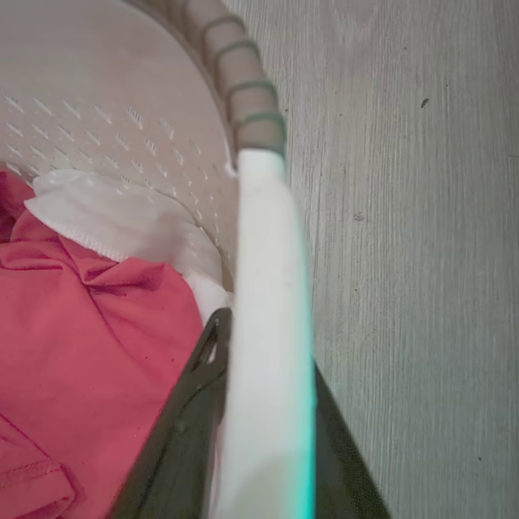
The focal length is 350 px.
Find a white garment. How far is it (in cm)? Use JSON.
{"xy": [114, 217], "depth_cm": 16.9}
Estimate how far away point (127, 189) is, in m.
0.175
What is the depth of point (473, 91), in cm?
23.8
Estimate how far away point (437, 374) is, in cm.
20.6
